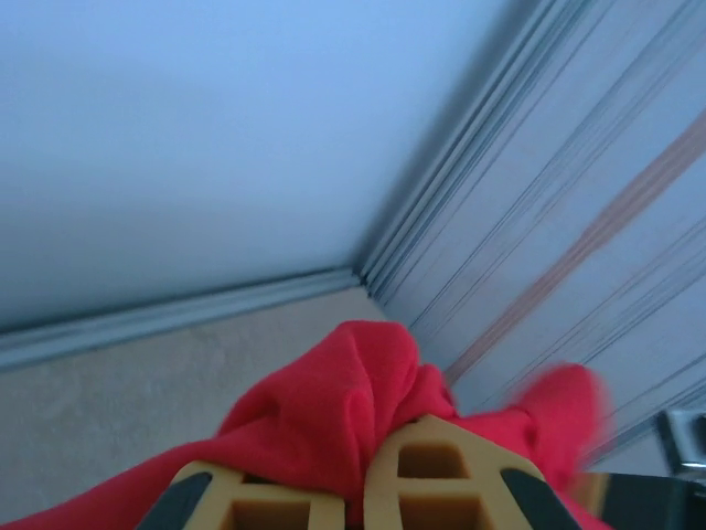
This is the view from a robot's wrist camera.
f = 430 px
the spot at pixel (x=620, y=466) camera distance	61.4 cm
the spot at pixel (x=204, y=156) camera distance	52.9 cm
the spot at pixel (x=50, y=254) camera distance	50.5 cm
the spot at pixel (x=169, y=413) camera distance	50.9 cm
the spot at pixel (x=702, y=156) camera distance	51.2 cm
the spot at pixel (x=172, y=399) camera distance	52.2 cm
